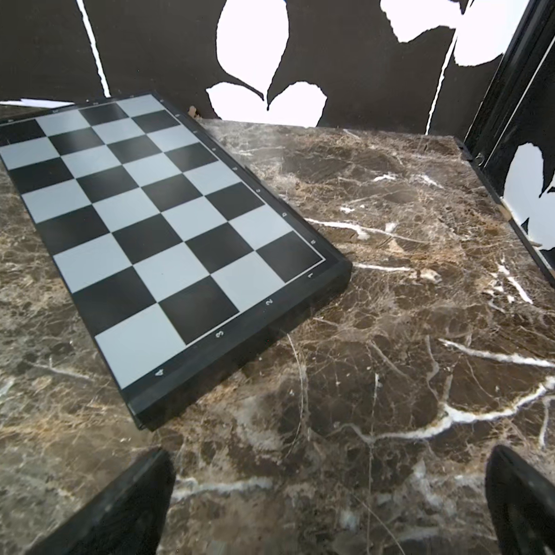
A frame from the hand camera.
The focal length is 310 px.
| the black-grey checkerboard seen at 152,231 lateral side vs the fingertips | Left |
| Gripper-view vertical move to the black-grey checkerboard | Up |
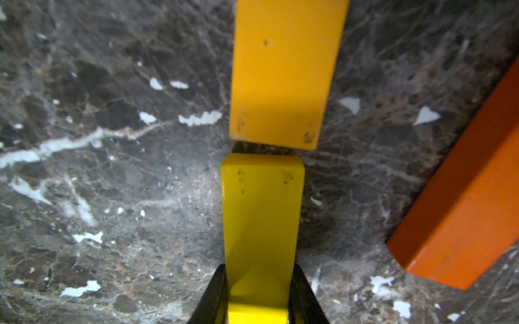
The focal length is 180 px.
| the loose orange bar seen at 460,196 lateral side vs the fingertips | Right |
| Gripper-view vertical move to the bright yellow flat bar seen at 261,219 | Up |
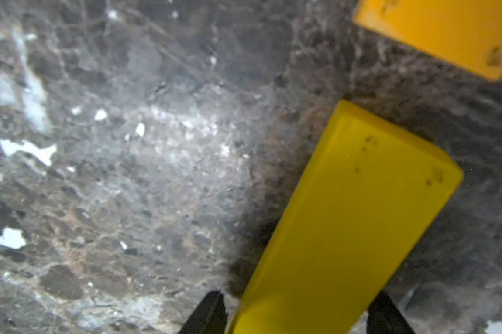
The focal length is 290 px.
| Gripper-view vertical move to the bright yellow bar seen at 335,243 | Up |
